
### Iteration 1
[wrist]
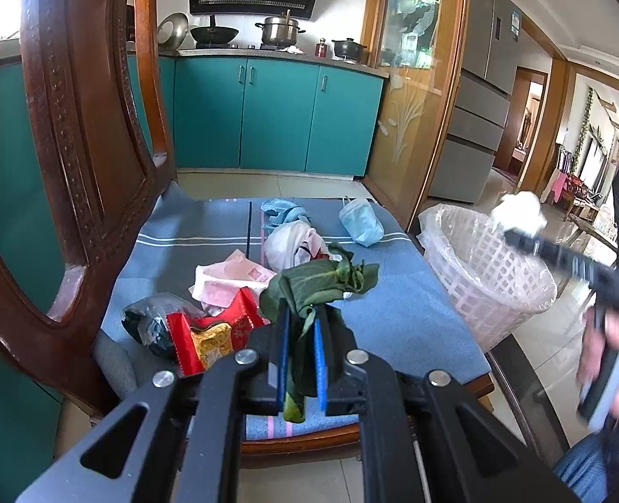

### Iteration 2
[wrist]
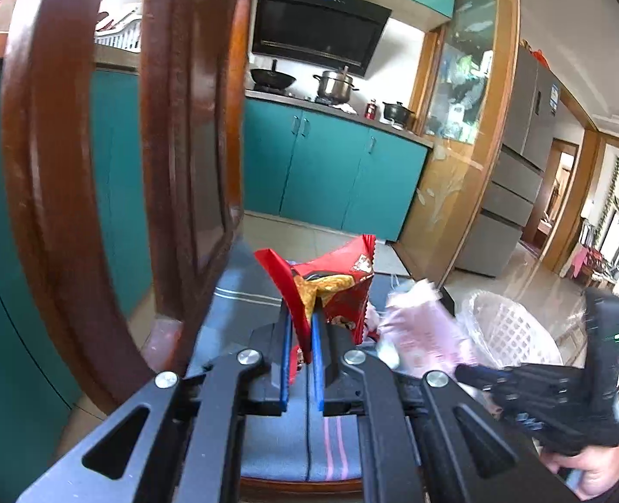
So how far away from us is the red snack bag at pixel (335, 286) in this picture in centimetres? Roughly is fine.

12

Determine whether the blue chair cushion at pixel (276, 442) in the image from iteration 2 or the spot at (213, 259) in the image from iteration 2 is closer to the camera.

blue chair cushion at pixel (276, 442) in the image from iteration 2

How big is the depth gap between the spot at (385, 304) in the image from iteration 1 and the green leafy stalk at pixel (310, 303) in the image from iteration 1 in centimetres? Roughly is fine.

20

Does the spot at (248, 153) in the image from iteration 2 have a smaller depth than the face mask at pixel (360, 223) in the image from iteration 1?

nope

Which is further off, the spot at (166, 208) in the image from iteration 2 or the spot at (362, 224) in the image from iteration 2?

spot at (362, 224) in the image from iteration 2

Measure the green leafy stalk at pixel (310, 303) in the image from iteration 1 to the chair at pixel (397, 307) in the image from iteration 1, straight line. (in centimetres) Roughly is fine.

23

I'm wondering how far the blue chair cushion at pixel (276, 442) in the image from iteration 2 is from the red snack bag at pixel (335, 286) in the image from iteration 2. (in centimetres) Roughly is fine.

20

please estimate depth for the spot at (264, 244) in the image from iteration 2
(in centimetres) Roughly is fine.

144

